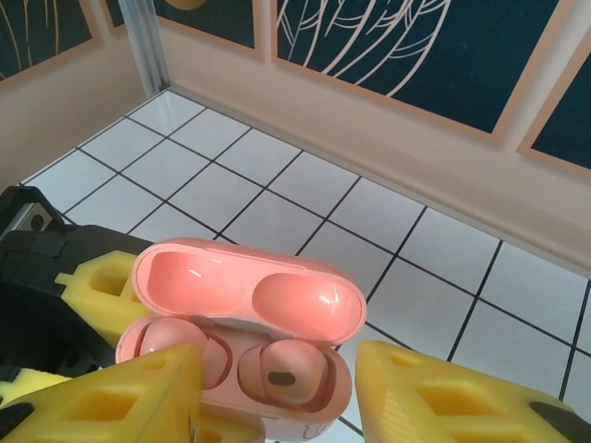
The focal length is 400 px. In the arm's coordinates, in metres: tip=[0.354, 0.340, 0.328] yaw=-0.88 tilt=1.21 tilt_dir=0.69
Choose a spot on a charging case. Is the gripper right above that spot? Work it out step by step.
Charging case: at (249, 293)
Spot straight below the gripper: (277, 365)
Offset right in the picture ≈ -0.007 m
Offset up in the picture ≈ 0.016 m
Picture right, in the arm's axes = (cos(yaw), sin(yaw)) = (cos(-0.88), sin(-0.88)) = (0.637, -0.771)
Picture up, in the arm's axes = (-sin(yaw), cos(yaw)) = (0.771, 0.637)
Move = offset right × picture right + offset up × picture up = -0.007 × (0.637, -0.771) + 0.016 × (0.771, 0.637) = (0.008, 0.016) m
New position = tip + move = (0.354, 0.340) + (0.008, 0.016) = (0.362, 0.356) m
Distance to move = √(0.008² + 0.016²) = 0.018 m
Lined up (within 0.02 m)? 0.018 < 0.02, so yes
